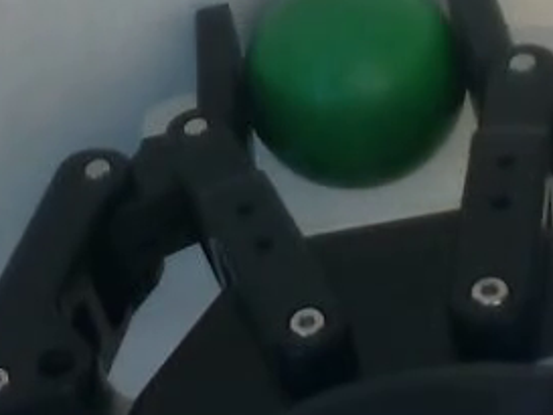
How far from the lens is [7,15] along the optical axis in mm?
260

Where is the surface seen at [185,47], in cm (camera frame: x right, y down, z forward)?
(-2.0, -3.5, 27.0)

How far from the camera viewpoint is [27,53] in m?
0.27

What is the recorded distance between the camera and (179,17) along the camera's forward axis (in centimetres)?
26.5

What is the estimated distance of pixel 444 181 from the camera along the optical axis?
0.31m

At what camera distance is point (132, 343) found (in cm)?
33.1

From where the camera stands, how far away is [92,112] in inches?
10.97

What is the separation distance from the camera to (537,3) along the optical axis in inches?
10.76

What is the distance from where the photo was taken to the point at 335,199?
1.043ft

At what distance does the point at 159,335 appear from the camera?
329mm
